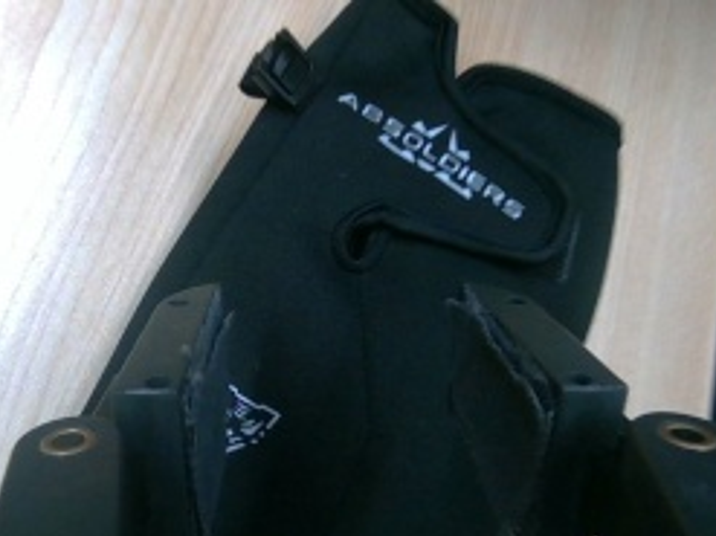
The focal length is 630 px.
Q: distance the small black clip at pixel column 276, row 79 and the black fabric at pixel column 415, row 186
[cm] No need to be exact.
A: 4 cm
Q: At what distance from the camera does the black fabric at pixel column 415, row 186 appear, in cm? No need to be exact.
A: 15 cm
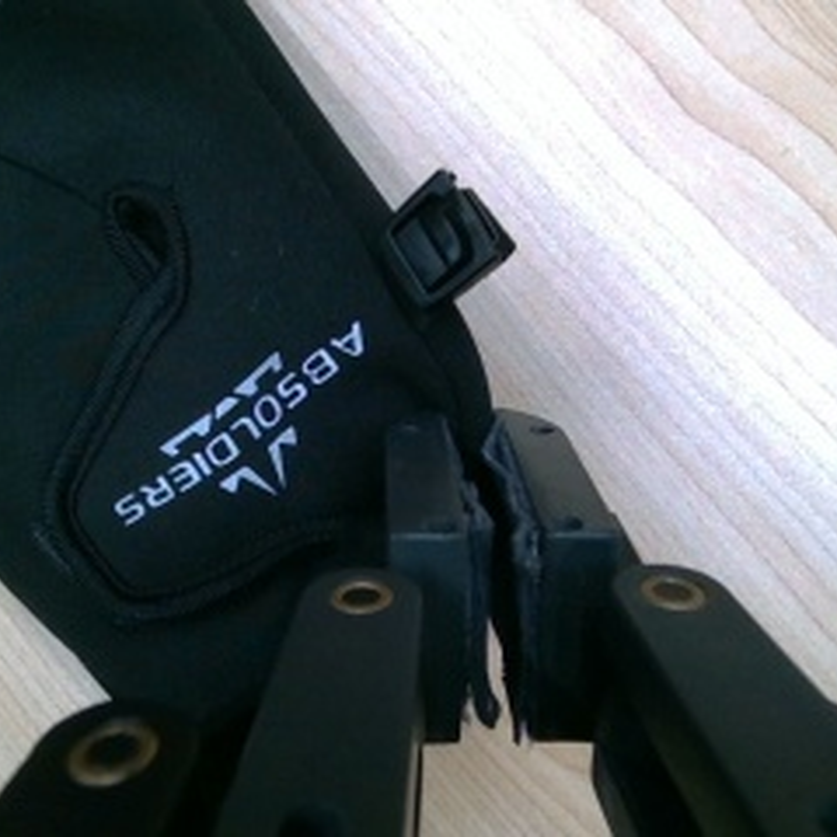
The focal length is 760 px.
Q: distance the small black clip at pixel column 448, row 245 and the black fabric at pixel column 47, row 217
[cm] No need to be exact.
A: 6 cm
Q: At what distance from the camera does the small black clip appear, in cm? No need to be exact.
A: 10 cm
